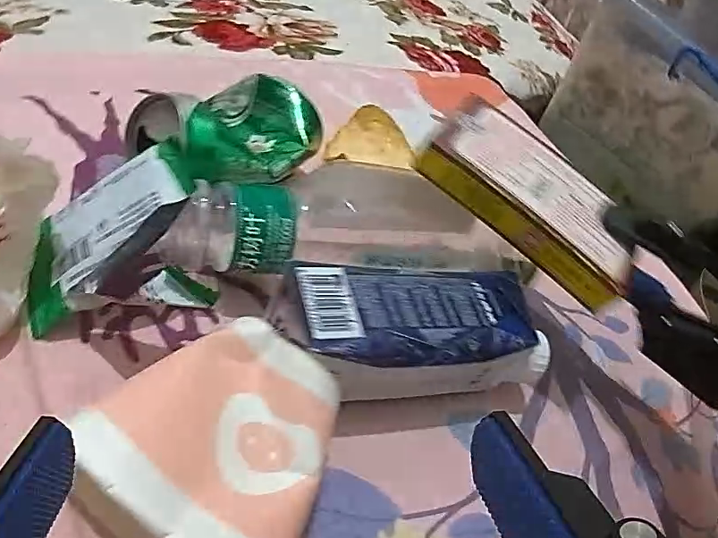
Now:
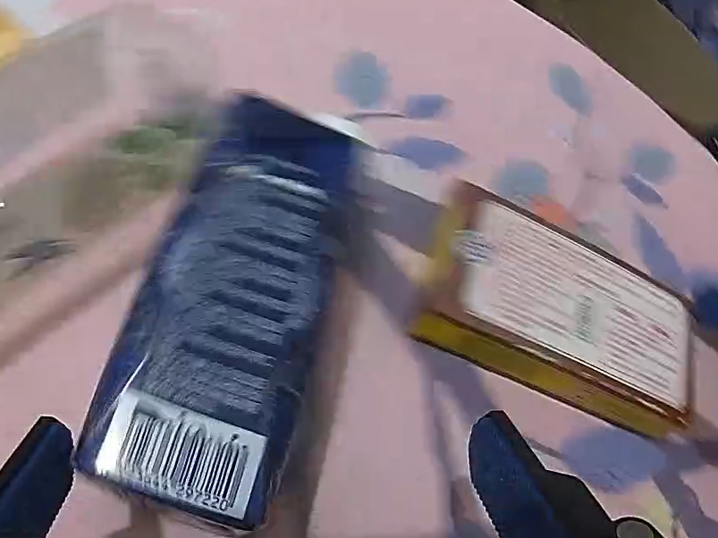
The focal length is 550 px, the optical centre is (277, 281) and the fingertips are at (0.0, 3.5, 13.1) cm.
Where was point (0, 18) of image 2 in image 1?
[402, 140]
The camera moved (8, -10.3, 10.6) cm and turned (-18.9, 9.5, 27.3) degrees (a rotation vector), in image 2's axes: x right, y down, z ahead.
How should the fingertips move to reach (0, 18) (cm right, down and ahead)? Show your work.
Match in image 1: (402, 140)
Lens distortion: too large to triangulate
Depth ≈ 22.2 cm
Right of the camera ≈ -13.6 cm
Down from the camera ≈ -12.9 cm
From the fingertips = (right, down, depth) − fingertips = (-13.6, -12.9, 22.2) − (0.0, 3.5, 13.1) = (-13.6, -16.4, 9.1) cm
Would the fingertips close on that exact spot? no
